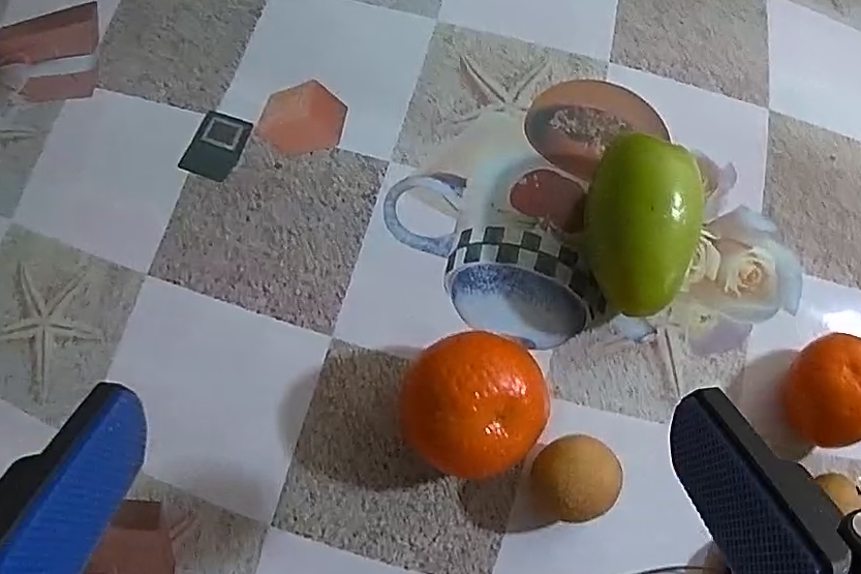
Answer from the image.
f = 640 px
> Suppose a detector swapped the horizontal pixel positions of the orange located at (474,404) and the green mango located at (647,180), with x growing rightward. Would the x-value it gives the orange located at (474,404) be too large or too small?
Too large
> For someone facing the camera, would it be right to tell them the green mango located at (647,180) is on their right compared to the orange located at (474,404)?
No
